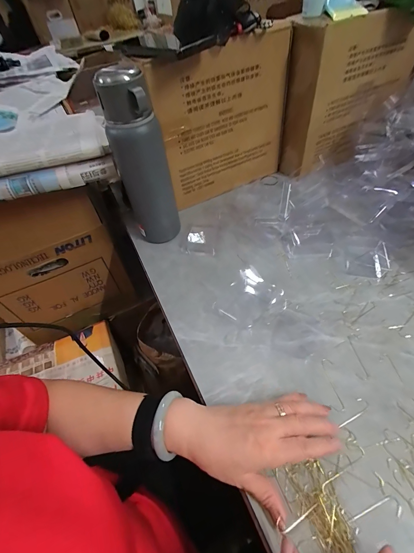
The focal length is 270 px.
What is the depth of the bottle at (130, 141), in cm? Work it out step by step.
Edge pixels: (114, 64), (165, 243)
Real span ≈ 31.4 cm
Apparent span = √((165 - 114)² + (243 - 64)²) = 186 px
Depth = focal length × real span / apparent span = 270 × 31.4 / 186 = 45.6 cm
